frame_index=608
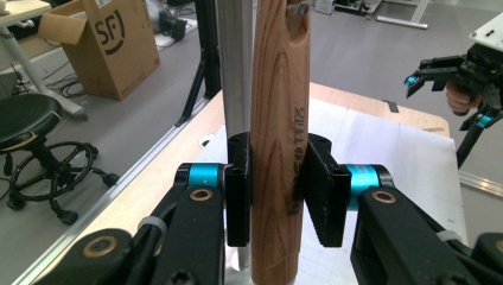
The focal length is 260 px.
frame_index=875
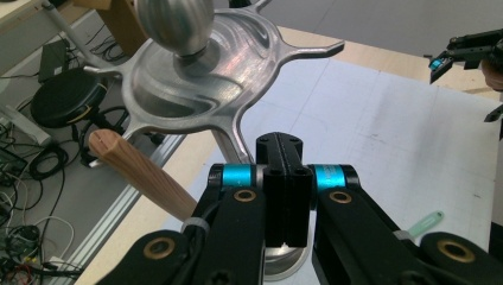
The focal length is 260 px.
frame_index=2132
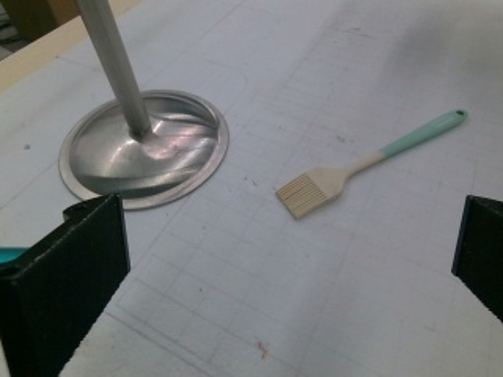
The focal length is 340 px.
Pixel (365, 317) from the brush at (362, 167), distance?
roughly 123 millimeters

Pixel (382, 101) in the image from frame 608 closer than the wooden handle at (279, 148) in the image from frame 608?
no

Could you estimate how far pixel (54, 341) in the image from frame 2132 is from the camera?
roughly 64 millimeters

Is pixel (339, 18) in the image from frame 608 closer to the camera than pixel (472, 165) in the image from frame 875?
no

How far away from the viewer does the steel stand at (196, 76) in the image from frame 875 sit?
roughly 121 millimeters

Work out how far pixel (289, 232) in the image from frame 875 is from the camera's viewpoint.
roughly 91 millimeters

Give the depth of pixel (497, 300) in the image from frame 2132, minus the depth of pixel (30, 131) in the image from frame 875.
-1379 millimeters

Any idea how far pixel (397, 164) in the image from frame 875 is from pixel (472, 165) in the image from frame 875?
roughly 129 millimeters

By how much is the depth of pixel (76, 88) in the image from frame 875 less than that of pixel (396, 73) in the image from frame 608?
895 millimeters

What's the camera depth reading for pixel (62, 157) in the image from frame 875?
roughly 1401 millimeters

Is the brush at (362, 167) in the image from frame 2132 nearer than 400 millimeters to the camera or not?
yes

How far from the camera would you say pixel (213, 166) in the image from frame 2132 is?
roughly 286 millimeters

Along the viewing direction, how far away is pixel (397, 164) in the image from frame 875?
roughly 491 millimeters

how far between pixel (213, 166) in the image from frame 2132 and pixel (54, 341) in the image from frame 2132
roughly 227 millimeters

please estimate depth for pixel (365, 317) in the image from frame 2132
roughly 211 millimeters

